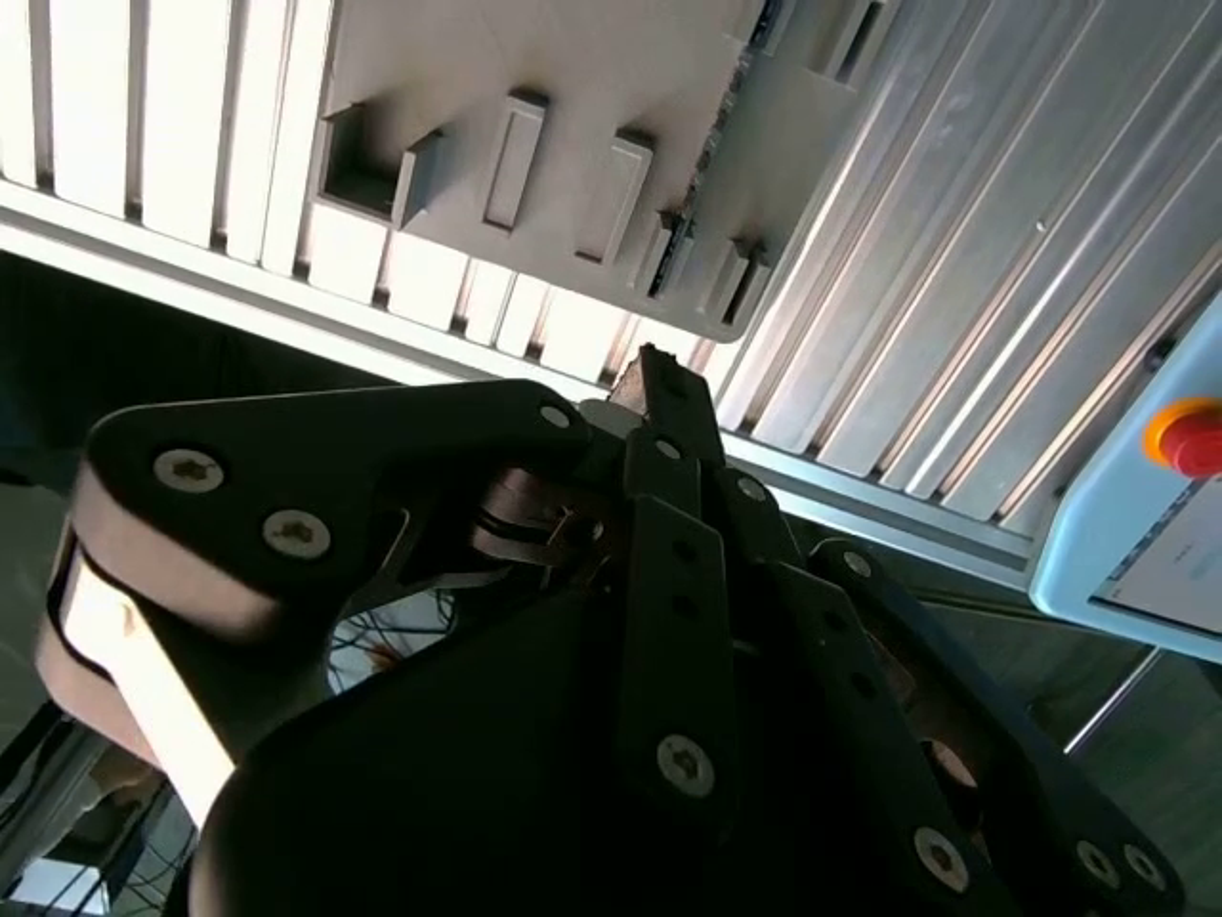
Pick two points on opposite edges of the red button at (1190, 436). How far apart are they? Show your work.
Physical size ≈ 2.9 cm
Edges: (1190, 413), (1190, 476)
Size in the image = 476 - 413 = 63 px
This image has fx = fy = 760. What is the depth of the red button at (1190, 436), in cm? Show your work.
Distance = focal length * physical size / size in the image = 760 * 2.9 / 63 = 35.0 cm
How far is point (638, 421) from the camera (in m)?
0.141
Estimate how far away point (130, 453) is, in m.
0.075
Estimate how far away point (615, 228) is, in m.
0.333
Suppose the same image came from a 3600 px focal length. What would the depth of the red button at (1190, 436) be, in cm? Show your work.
Distance = focal length * physical size / size in the image = 3600 * 2.9 / 63 = 165.7 cm
